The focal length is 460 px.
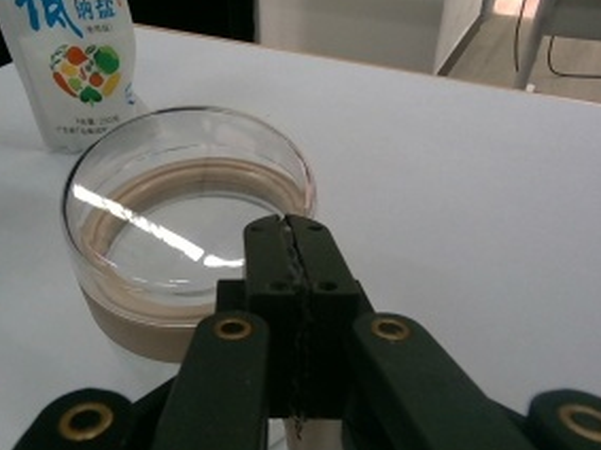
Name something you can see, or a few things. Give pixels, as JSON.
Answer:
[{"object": "jar", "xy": [185, 236]}]

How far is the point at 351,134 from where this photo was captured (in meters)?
0.369

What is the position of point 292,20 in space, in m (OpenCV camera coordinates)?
(-0.037, -0.789, 1.785)

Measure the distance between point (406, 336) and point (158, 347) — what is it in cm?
6.5

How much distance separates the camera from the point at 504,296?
24.9 centimetres

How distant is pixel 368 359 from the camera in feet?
0.217

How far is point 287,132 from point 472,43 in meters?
2.104

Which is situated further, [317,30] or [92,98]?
[317,30]

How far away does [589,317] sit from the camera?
0.239m

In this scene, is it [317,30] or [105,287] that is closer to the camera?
[105,287]

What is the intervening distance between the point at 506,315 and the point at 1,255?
0.291 m

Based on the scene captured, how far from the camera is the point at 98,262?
12.5cm

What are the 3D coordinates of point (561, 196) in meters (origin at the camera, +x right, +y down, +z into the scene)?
(0.161, -0.018, 0.309)

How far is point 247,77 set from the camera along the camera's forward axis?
45.6 cm

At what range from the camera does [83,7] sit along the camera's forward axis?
11.61 inches

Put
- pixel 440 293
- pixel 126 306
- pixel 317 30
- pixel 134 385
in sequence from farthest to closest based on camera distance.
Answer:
pixel 317 30
pixel 440 293
pixel 134 385
pixel 126 306

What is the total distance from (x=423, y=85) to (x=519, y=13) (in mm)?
2353

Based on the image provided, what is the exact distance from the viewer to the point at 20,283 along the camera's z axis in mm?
253
